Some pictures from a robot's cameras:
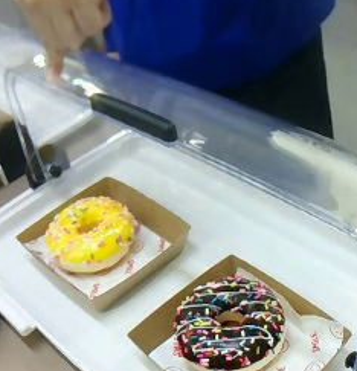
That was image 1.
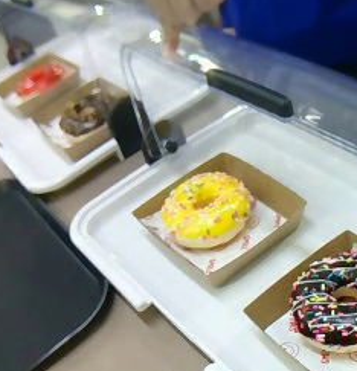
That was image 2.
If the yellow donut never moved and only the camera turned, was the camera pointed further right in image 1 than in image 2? yes
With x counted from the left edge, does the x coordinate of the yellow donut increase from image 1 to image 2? yes
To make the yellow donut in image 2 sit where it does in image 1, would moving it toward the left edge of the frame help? yes
